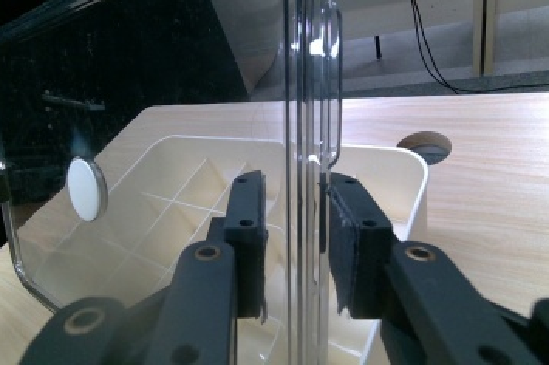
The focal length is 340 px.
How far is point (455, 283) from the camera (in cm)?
6.2
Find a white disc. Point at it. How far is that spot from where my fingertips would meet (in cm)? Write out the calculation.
Where the fingertips would meet: at (290, 198), depth ≈ 11.2 cm
White disc: at (85, 181), depth ≈ 23.4 cm
Forward = object depth − fingertip depth = 23.4 − 11.2 = 12.2 cm
Right of the fingertips ≈ -13.3 cm
Down from the fingertips ≈ -0.5 cm
Straight-line distance = √(forward² + right² + down²) = √(12.2² + (-13.3)² + (-0.5)²) = 18.1 cm
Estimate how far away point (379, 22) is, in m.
1.318
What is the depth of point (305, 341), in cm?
10.7
